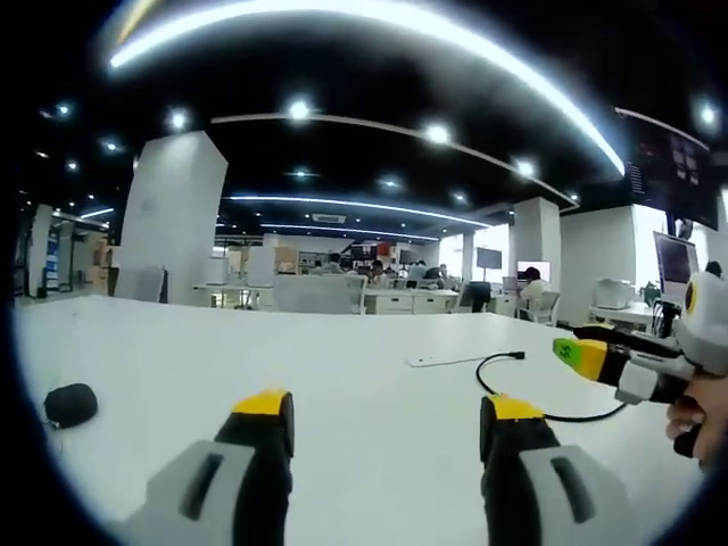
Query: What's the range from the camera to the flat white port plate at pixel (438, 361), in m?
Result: Approximately 0.49 m
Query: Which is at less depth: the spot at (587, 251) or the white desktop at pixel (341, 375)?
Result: The white desktop at pixel (341, 375)
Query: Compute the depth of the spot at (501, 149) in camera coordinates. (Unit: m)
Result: Approximately 2.82 m
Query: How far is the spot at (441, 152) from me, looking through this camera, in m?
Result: Approximately 3.29 m
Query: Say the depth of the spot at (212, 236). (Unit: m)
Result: Approximately 2.62 m
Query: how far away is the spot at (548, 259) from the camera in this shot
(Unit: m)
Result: Approximately 3.69 m
